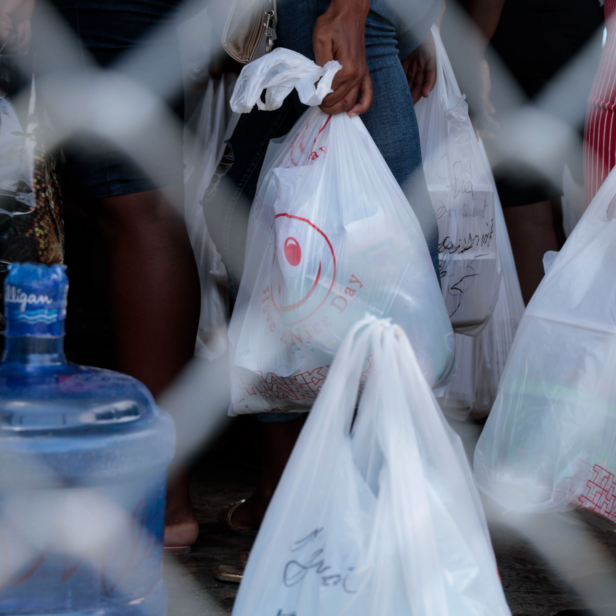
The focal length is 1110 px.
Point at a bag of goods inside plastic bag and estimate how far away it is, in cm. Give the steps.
Location: (323, 250)
Opposite edges: (310, 60), (310, 405)
Apparent size = 405 − 60 = 345 px
True size ≈ 50.0 cm
Distance from the camera = focal length × true size / apparent size = 1110 × 50.0 / 345 = 160.9 cm
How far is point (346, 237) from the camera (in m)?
1.57
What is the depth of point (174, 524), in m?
1.75
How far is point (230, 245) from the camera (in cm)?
186.6
